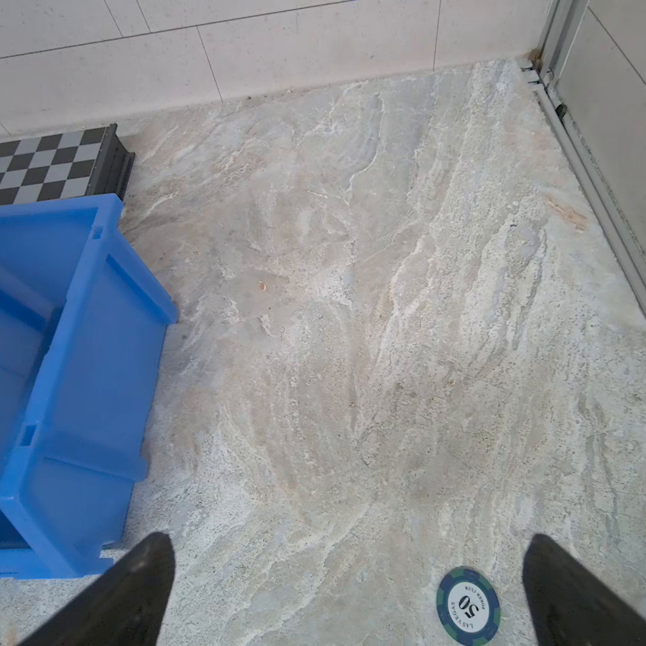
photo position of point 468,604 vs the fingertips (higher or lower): Lower.
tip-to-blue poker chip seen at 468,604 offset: Right 0.082 m, down 0.165 m, forward 0.076 m.
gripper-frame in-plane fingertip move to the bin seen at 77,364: Left 0.180 m, down 0.038 m.
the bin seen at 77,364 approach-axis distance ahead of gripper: 0.153 m.
